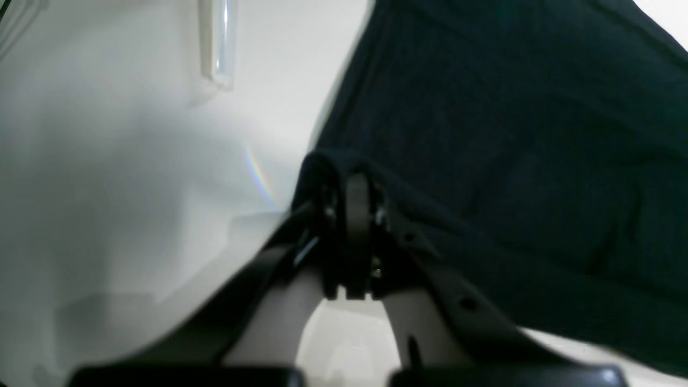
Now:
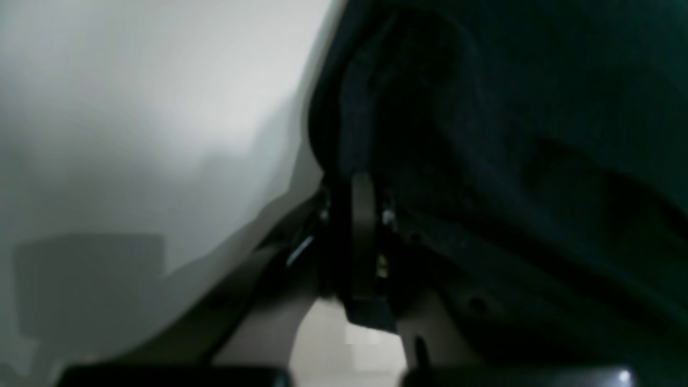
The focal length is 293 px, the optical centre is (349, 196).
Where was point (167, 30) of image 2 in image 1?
[206, 148]
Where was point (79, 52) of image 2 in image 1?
[157, 162]
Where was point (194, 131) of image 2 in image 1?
[217, 204]
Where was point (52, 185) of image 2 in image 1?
[136, 236]
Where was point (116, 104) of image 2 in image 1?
[175, 190]
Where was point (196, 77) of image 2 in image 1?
[220, 174]
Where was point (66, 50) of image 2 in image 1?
[150, 161]
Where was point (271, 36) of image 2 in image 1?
[264, 149]
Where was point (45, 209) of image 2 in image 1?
[130, 250]
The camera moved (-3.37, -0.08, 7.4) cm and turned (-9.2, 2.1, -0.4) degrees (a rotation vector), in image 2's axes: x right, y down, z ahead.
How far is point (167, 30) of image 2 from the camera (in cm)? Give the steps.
Match in image 1: (206, 148)
Lens distortion: small
With the camera's turn undone = (206, 148) rotated by (9.2, -2.1, 0.4) degrees = (187, 95)
Disparity in y = 95 - 30 = 65 px
Pixels from centre = 95 - 196 = -101 px
Depth = (focal length * move down - pixels from centre * move ahead) / disparity = (293 * (-0.08) - (-101) * 7.4) / 65 = (-23.44 - (-747.4)) / 65 = 723.96 / 65 = 11.1 cm
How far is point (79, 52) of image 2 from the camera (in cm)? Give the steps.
Match in image 1: (157, 162)
Lens distortion: small
With the camera's turn undone = (157, 162) rotated by (9.2, -2.1, 0.4) degrees = (135, 110)
Disparity in y = 110 - 52 = 58 px
Pixels from centre = 110 - 196 = -86 px
Depth = (focal length * move down - pixels from centre * move ahead) / disparity = (293 * (-0.08) - (-86) * 7.4) / 58 = (-23.44 - (-636.4)) / 58 = 612.96 / 58 = 10.6 cm
